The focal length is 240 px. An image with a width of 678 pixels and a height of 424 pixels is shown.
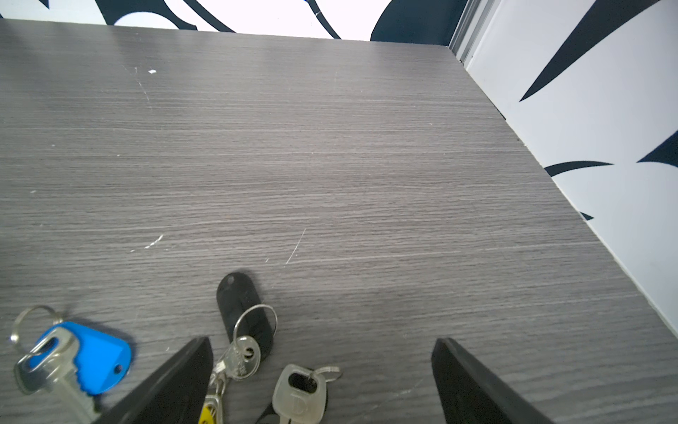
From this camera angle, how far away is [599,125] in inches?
9.93

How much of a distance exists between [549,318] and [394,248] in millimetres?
107

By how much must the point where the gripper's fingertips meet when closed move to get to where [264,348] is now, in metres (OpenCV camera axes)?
(-0.036, 0.018, 0.033)

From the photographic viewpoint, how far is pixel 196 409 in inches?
3.23

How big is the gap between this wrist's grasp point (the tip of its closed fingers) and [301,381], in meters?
0.043

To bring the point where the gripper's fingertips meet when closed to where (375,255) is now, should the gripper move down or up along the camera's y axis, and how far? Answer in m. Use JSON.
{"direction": "up", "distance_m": 0.023}

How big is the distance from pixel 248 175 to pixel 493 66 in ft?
1.303

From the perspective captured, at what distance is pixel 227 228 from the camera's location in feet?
0.558

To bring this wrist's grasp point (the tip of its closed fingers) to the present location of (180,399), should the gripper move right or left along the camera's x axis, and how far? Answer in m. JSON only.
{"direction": "left", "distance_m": 0.046}

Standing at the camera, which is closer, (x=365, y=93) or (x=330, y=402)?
(x=330, y=402)

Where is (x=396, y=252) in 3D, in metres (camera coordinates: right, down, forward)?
(0.048, 0.026, 0.171)

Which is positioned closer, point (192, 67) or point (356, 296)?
point (356, 296)

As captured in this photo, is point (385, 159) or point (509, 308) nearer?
point (509, 308)

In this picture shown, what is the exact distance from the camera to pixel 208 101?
0.253 m

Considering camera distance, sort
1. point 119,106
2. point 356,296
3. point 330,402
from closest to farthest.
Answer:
point 330,402 < point 356,296 < point 119,106

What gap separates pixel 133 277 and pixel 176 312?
0.037 meters

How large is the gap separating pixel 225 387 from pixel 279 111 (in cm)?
22.7

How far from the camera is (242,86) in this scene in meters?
0.276

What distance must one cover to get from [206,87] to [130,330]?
0.238 m

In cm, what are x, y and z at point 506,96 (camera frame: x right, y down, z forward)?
(25.5, -15.6, 34.1)

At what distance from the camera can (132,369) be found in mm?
121

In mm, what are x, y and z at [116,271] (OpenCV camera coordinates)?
(-132, 34, 147)

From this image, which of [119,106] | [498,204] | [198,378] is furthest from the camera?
[119,106]

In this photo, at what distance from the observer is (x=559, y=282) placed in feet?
0.564

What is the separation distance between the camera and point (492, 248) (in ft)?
0.599

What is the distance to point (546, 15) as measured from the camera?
0.962 feet

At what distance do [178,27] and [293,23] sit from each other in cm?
17.3
